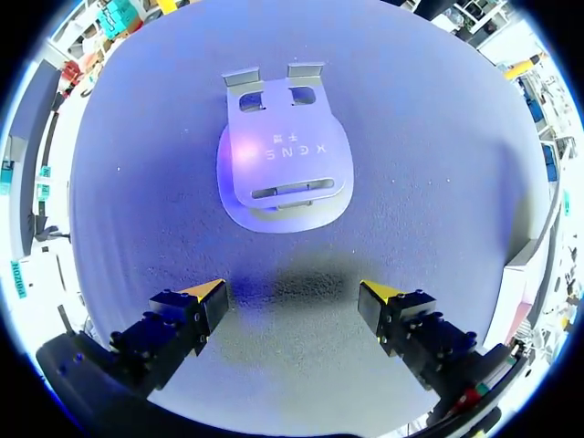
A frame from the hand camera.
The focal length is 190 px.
Nearer to camera: pixel (370, 175), or the phone stand located at (285, 168)? Tell me briefly.
The phone stand located at (285, 168) is closest.
How far back from the lens is pixel (290, 271)? Tell me briefly.
0.112 m or so.
How far does pixel (211, 150) lie from the point of view of this shot? Tell me briefly.
Close to 0.110 m.
How far away from the viewer does pixel (296, 224) sit? Tell me briefly.
About 0.112 m.
What is the direct line distance between pixel (353, 265) and the phone stand located at (285, 168)? Tell me briefly.
0.072 m or so.
Pixel (353, 265) — depth? Tell me briefly.
I'd estimate 0.115 m.
